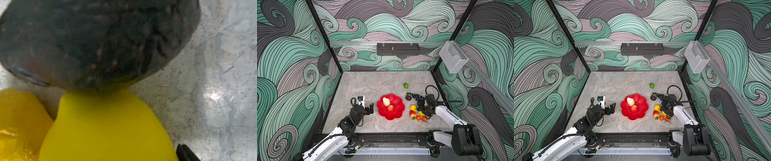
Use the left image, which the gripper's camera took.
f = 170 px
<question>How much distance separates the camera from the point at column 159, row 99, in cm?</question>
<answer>Approximately 10.7 cm.</answer>
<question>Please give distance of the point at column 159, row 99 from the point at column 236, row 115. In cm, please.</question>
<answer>Just about 4.3 cm.</answer>
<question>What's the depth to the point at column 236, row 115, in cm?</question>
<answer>I'd say 10.3 cm.</answer>
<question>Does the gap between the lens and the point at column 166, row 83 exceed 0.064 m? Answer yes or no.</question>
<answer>Yes</answer>
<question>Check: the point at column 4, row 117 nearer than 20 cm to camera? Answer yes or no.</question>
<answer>Yes</answer>
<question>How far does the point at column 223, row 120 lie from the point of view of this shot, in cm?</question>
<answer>Estimated at 10.5 cm.</answer>
